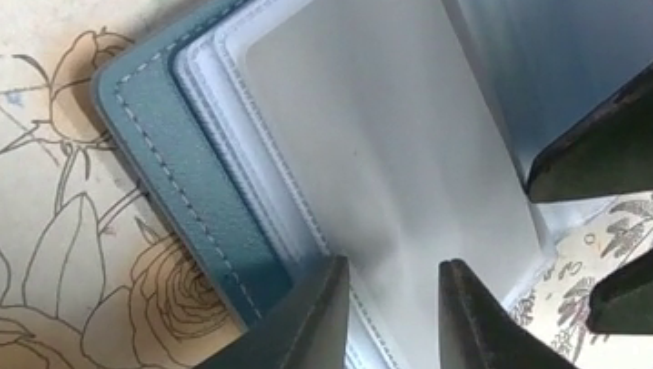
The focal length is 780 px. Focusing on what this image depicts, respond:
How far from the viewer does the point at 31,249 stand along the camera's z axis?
12.4 cm

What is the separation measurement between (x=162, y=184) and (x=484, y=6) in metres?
0.087

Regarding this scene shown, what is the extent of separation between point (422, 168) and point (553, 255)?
5.5 cm

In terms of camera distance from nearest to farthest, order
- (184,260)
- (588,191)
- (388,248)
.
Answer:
(184,260), (388,248), (588,191)

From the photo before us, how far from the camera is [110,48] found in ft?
0.426

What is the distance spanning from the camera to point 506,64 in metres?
0.182

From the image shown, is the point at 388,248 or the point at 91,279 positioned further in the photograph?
the point at 388,248

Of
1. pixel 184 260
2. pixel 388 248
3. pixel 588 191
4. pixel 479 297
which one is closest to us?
pixel 479 297

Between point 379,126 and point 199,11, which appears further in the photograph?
point 379,126

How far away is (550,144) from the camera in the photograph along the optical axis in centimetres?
17.6

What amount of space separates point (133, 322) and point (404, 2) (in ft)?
0.274

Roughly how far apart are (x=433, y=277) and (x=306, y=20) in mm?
62

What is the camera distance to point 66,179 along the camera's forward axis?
0.415ft

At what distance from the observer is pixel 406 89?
16.3 centimetres

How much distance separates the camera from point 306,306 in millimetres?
116

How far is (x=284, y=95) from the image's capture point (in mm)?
145

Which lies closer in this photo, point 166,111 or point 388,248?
point 166,111

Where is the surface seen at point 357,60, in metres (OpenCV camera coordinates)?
(0.006, -0.025, 0.156)

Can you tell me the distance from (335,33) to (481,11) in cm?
4.3

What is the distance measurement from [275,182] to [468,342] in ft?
0.184

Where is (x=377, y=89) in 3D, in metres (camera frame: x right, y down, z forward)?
(0.011, -0.019, 0.159)

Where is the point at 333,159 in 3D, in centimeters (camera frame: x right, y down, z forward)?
(0.2, -0.5, 15.2)

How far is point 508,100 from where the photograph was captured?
183 millimetres
